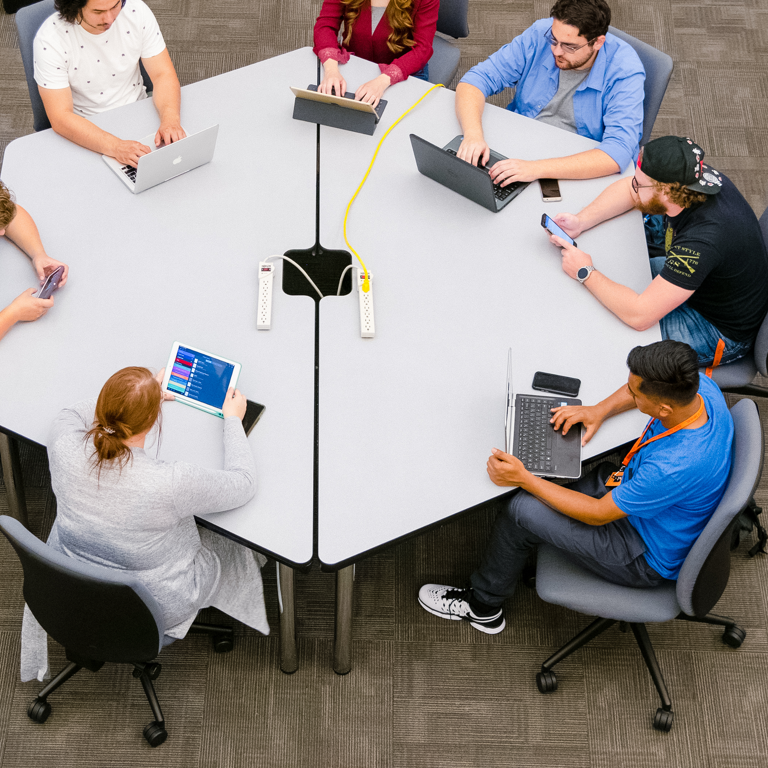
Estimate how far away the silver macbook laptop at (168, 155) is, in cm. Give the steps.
Edge pixels: (104, 160), (218, 128)
Physical size across the line of sight ~ 36.4 cm
Size in pixels = sqrt((218 - 104)**2 + (160 - 128)**2) = 118 px
Focal length ~ 1220 px
Depth = focal length * physical size / size in pixels = 1220 * 36.4 / 118 = 376.3 cm
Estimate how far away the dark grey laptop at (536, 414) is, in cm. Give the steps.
Edge pixels: (511, 350), (579, 476)
Physical size across the line of sight ~ 37.1 cm
Size in pixels = sqrt((579 - 511)**2 + (476 - 350)**2) = 143 px
Depth = focal length * physical size / size in pixels = 1220 * 37.1 / 143 = 316.5 cm
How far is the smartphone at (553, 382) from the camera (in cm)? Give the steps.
Edge pixels: (533, 379), (579, 388)
Physical size across the line of sight ~ 12.6 cm
Size in pixels = sqrt((579 - 533)**2 + (388 - 379)**2) = 47 px
Depth = focal length * physical size / size in pixels = 1220 * 12.6 / 47 = 327.1 cm
